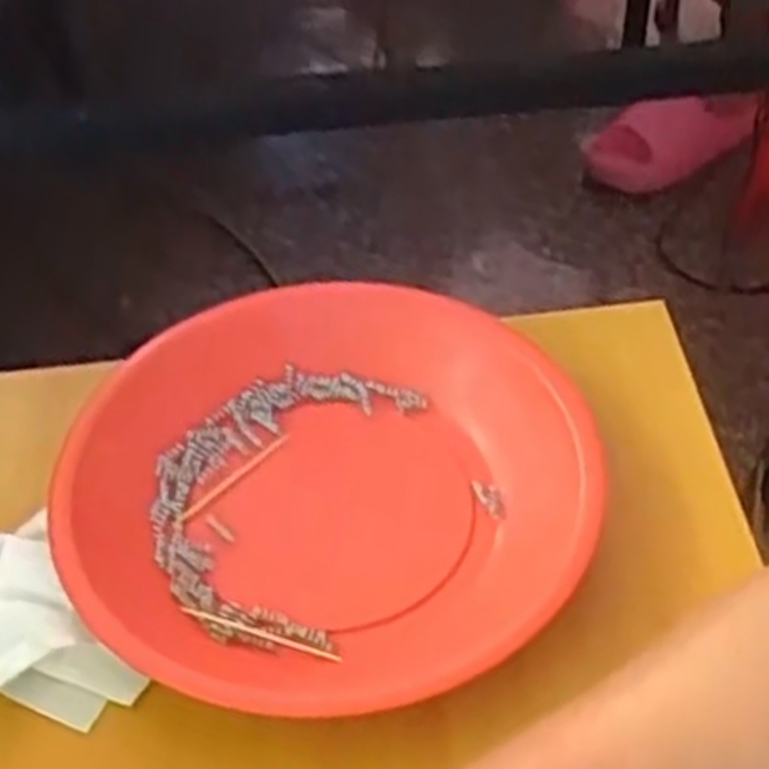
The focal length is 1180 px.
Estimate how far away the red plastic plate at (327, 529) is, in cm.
44.4
